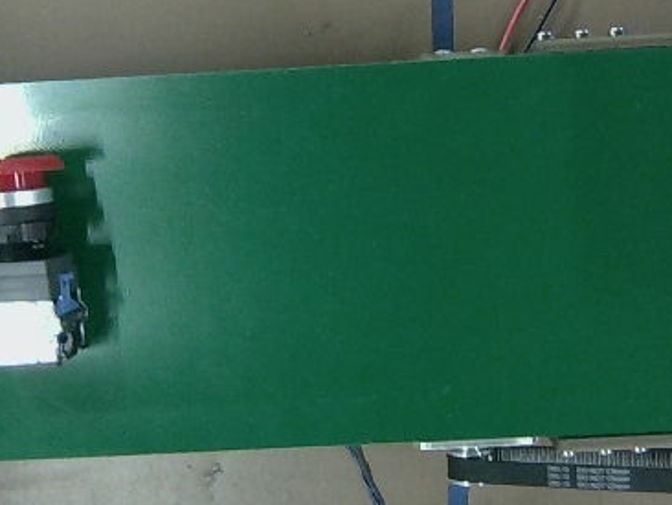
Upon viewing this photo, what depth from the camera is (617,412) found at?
0.331 meters

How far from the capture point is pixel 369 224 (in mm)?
338

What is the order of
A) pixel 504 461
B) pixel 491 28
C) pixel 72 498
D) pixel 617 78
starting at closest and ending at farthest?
pixel 617 78 → pixel 504 461 → pixel 491 28 → pixel 72 498

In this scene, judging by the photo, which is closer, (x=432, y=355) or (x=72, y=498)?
(x=432, y=355)

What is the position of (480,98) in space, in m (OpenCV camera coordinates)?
(0.056, -0.060, 0.330)

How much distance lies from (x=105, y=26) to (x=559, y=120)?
221 mm

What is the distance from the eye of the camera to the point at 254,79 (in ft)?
1.103

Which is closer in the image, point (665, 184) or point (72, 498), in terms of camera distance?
point (665, 184)

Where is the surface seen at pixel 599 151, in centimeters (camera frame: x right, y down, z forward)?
(10.3, -4.0, 32.9)

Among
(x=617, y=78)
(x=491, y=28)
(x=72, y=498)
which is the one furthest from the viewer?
(x=72, y=498)

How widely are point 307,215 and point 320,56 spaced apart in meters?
0.101

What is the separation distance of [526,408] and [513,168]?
95 mm

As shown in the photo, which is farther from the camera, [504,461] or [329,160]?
[504,461]

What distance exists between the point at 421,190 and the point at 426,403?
3.31 inches

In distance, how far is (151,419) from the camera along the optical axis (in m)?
0.345

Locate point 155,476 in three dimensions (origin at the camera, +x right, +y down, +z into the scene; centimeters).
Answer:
(-8.7, 10.8, 42.2)

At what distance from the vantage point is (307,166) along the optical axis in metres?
0.338

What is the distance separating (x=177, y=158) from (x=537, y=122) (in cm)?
14.3

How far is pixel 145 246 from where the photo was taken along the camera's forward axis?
0.346 meters

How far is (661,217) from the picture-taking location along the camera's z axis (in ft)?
1.082

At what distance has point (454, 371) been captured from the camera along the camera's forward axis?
0.337 metres

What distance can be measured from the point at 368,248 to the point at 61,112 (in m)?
0.134

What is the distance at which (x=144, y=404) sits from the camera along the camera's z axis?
1.135 feet
